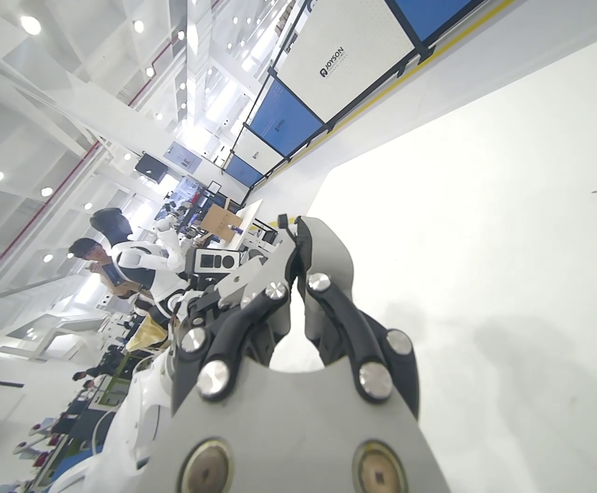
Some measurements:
Tell me how far into the scene the spot at pixel (x=226, y=69) sits, measured from the camera. Measure in metres.
~4.5 m

How far does the spot at pixel (x=478, y=400) lie from the point of view of this shot (metres)?
~0.2 m

Is the distance from the camera to the spot at pixel (x=263, y=111) smaller than the distance from the camera to the spot at pixel (x=483, y=52)? (Y/N)
N

Find the distance between the spot at pixel (x=143, y=169) and the camera. Measure in metres.
~3.9 m

What's the range from the camera to the spot at pixel (x=238, y=167) (metres)?
~5.1 m

Could you estimate how far the spot at pixel (x=347, y=59) is from the camera (metres)?
~2.5 m

